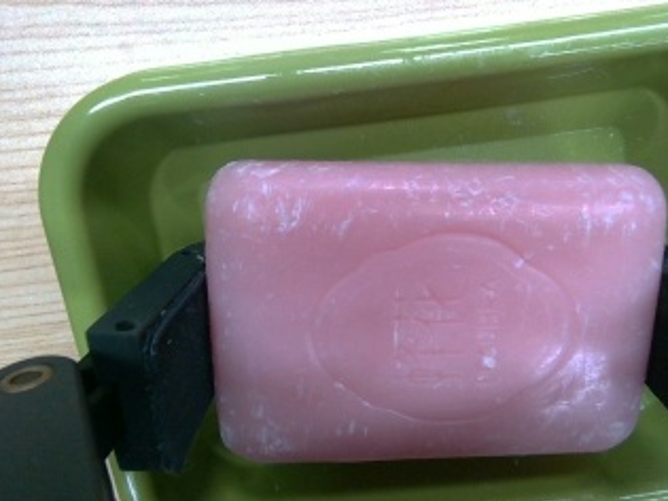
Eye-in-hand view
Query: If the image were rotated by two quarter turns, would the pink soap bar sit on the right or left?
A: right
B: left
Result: B
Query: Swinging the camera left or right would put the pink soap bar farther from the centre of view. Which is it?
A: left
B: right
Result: A
